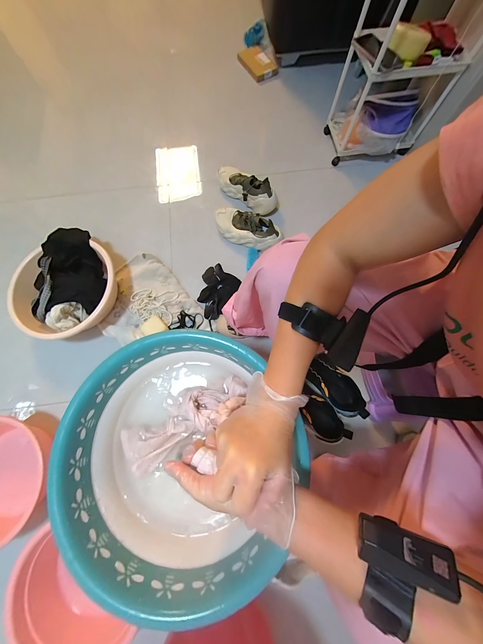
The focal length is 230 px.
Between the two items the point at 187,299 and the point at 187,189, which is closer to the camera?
the point at 187,299

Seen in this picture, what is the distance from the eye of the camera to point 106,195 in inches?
37.52

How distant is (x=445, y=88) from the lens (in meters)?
0.754

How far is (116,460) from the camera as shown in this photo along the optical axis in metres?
0.431

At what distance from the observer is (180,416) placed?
1.461ft

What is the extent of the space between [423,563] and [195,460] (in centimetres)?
22.7

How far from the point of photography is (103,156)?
1469 millimetres

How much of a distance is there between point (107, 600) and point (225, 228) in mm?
866

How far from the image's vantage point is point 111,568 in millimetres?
337

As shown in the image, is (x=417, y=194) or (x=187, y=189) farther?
(x=187, y=189)

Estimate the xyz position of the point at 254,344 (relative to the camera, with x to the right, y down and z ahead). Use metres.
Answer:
(0.043, 0.069, 0.763)

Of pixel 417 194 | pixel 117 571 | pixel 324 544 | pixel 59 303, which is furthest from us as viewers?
pixel 59 303

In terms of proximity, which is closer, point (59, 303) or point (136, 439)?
point (136, 439)

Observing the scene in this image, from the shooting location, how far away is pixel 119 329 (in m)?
0.757

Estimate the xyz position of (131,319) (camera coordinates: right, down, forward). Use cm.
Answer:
(-36.0, -1.0, 77.0)

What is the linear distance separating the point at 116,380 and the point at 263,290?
29.3cm

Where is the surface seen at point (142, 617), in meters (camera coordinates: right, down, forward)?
(-0.124, 0.368, 0.308)

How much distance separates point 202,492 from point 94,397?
239 millimetres

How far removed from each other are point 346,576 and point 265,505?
3.83 inches

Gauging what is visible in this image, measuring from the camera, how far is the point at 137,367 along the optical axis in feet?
1.382

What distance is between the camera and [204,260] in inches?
32.73

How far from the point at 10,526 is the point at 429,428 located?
0.982m

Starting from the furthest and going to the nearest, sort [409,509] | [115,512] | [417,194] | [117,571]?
[115,512] → [117,571] → [409,509] → [417,194]
